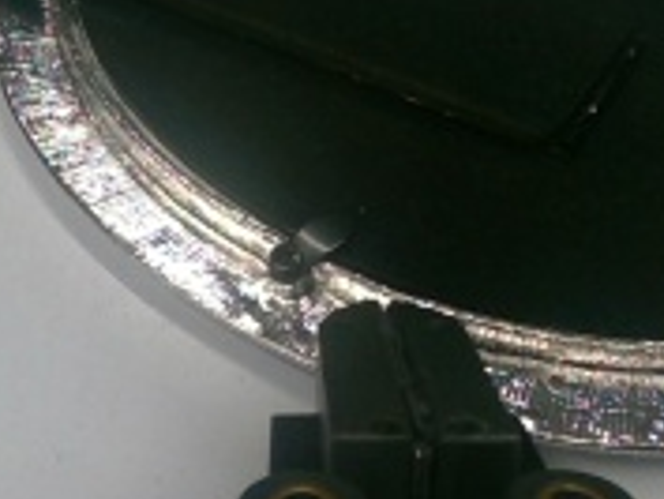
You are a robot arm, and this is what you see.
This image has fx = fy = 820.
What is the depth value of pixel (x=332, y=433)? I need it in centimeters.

The range from the camera to pixel (x=332, y=433) is 7.2 centimeters.

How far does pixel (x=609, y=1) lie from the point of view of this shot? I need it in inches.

Looking through the camera, pixel (x=609, y=1) is about 6.0 inches away.

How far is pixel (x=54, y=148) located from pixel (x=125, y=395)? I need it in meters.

The 3D distance between pixel (x=54, y=148) and pixel (x=125, y=395) comes to 0.045 meters.

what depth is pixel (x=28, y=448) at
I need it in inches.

Pixel (x=28, y=448) is at a depth of 4.4 inches.

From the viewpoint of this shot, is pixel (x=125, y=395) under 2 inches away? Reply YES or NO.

NO

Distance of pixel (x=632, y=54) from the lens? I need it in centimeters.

In this image, the depth of pixel (x=632, y=54) is roughly 14.1 centimeters.

